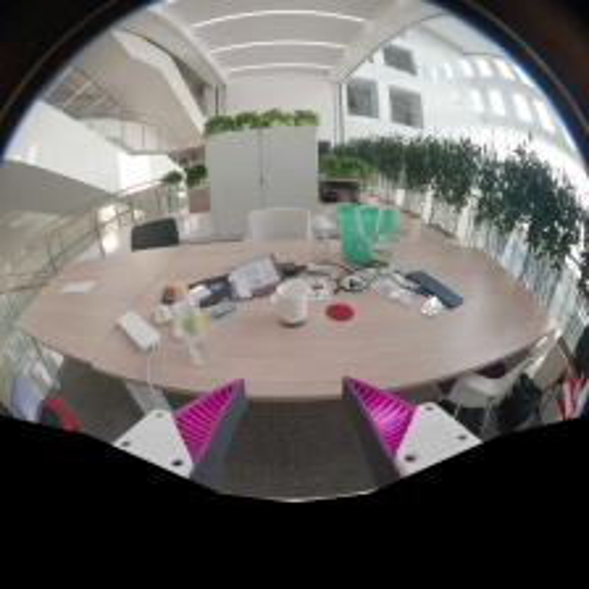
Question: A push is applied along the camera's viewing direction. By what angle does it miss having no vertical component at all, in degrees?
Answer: 33°.

